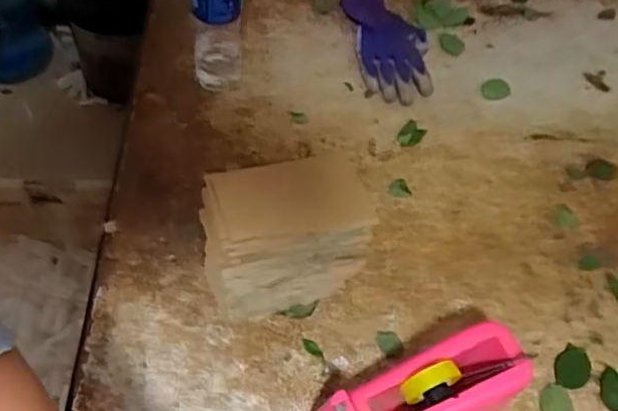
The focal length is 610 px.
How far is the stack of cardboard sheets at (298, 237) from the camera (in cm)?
62.4
